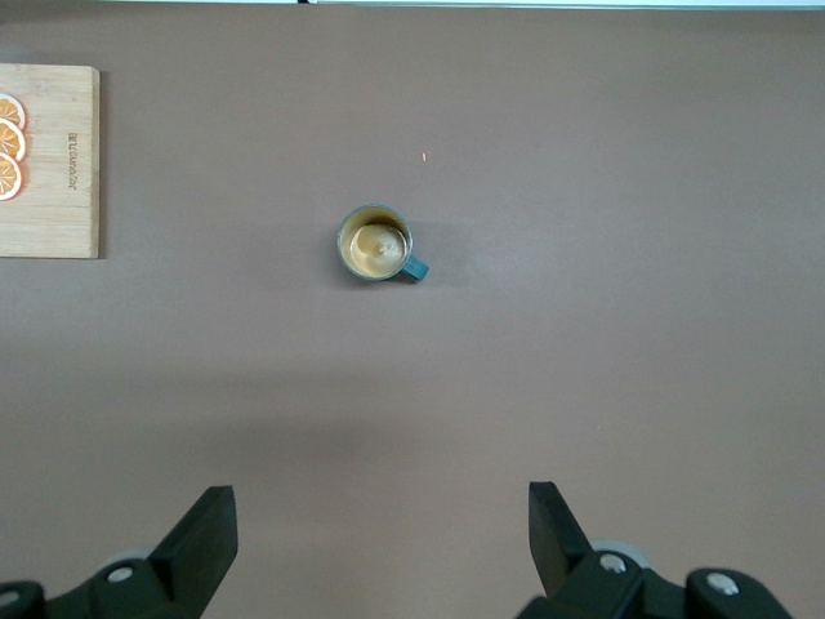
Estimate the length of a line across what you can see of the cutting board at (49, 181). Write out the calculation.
Physical span: about 23.8 cm
Opposite edges: (49, 66), (49, 257)
Span in pixels = 257 - 66 = 191 px
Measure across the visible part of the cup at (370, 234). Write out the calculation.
Physical span: about 9.8 cm
Opposite edges: (358, 208), (391, 277)
Span in pixels = sqrt((391 - 358)^2 + (277 - 208)^2) = 76 px
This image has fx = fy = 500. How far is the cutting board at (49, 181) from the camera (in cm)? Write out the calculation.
Depth = focal length * physical span / span in pixels = 500 * 23.8 / 191 = 62.3 cm
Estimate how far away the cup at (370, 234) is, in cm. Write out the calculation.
Depth = focal length * physical span / span in pixels = 500 * 9.8 / 76 = 64.5 cm
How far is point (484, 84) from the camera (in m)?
0.637
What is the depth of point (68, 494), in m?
0.641
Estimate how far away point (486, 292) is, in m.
0.641
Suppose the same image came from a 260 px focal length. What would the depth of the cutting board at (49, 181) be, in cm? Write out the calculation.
Depth = focal length * physical span / span in pixels = 260 * 23.8 / 191 = 32.4 cm
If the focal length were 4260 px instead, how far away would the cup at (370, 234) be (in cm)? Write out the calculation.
Depth = focal length * physical span / span in pixels = 4260 * 9.8 / 76 = 549.3 cm
